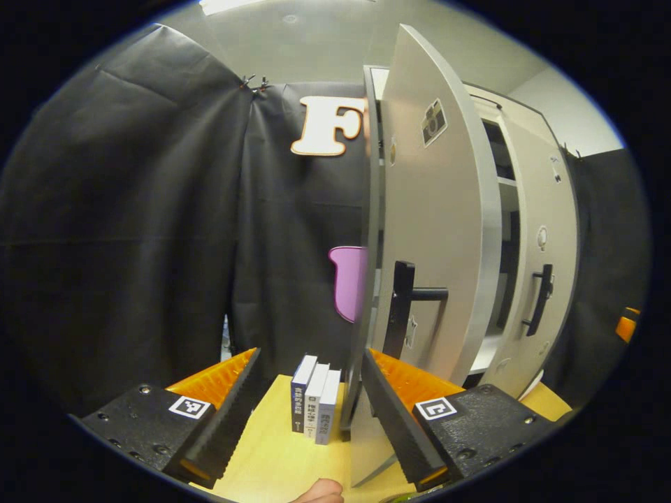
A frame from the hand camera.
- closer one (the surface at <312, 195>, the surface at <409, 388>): The surface at <409, 388>.
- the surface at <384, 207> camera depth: 0.340 m.
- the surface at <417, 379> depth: 0.095 m.
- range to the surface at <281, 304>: 0.742 m.
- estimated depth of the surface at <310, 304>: 0.748 m.
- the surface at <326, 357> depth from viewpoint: 0.767 m.
